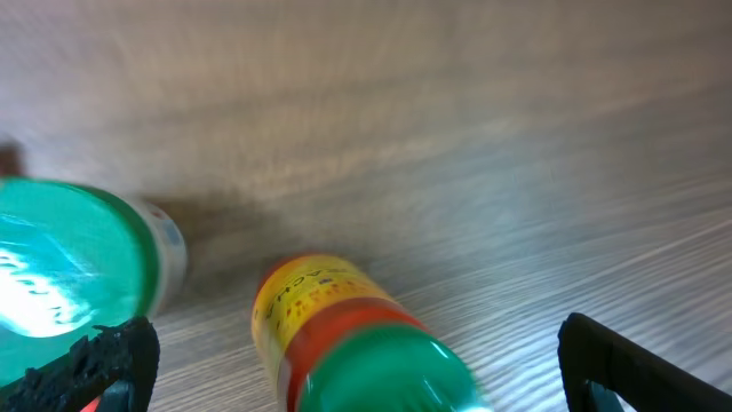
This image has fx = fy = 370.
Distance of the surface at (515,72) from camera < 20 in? yes
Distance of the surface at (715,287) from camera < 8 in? no
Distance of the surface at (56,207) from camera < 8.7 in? yes
